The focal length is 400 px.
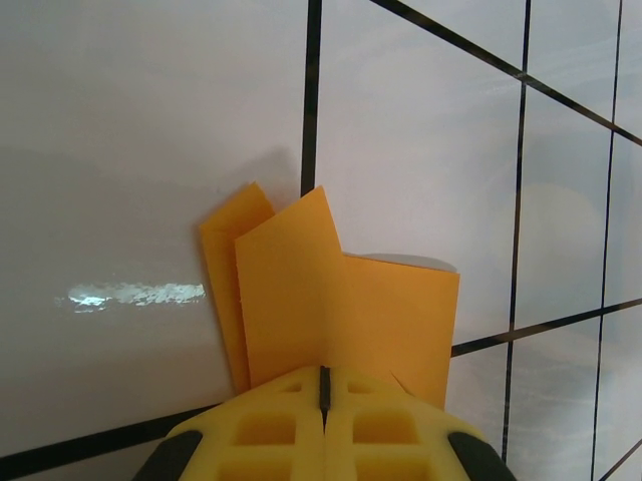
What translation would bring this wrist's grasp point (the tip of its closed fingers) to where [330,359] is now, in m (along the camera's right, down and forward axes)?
(0.001, -0.006, 0.001)

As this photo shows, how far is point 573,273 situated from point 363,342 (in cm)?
14.1

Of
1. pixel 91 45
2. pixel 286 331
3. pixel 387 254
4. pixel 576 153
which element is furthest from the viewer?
pixel 576 153

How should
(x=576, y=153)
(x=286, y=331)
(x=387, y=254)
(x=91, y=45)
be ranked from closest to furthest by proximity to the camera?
(x=91, y=45) < (x=286, y=331) < (x=387, y=254) < (x=576, y=153)

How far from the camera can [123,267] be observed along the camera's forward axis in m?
0.069

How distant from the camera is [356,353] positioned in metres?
0.100

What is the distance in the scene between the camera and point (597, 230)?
205 millimetres

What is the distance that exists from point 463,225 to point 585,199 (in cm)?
10.4

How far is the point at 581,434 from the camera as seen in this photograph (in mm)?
205

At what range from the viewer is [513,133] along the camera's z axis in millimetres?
148

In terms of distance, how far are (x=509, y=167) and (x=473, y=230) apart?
0.033 m

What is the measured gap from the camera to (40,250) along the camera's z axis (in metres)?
0.062

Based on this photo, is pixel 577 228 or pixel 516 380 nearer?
pixel 516 380

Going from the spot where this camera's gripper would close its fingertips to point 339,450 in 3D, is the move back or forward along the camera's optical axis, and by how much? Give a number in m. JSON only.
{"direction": "back", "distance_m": 0.034}

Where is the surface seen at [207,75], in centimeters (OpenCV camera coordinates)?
(-2.2, -3.2, 7.7)

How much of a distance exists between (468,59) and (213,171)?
98mm

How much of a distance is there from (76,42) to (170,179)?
26 millimetres

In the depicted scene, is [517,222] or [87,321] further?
[517,222]

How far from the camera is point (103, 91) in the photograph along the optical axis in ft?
0.217

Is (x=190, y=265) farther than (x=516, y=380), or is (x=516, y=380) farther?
(x=516, y=380)

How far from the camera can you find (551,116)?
0.167 meters

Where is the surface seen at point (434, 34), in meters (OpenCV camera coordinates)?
(0.035, -0.062, 0.118)

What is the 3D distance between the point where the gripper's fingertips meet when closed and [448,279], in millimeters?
55

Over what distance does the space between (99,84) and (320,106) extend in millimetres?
47

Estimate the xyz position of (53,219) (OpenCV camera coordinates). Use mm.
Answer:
(-42, -4, 63)

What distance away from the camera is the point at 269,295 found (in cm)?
8.4

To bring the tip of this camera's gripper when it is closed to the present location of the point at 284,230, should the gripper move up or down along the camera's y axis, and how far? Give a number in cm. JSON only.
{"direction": "up", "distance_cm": 3.7}
